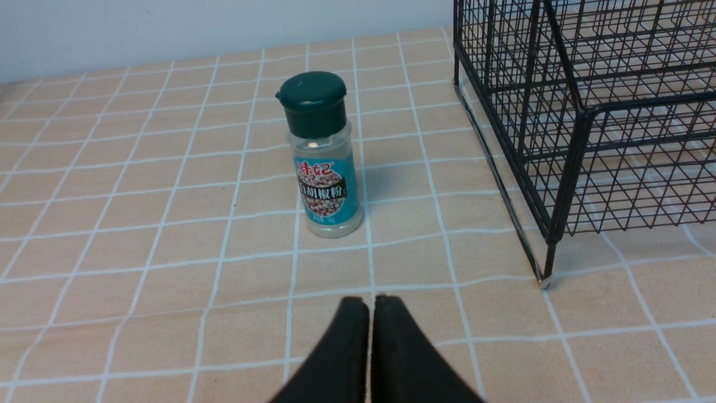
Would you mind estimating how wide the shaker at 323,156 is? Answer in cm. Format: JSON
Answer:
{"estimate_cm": 3.5}
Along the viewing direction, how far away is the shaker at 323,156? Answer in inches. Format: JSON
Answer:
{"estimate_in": 11.2}
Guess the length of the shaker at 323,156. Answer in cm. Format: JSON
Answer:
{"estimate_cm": 10.7}
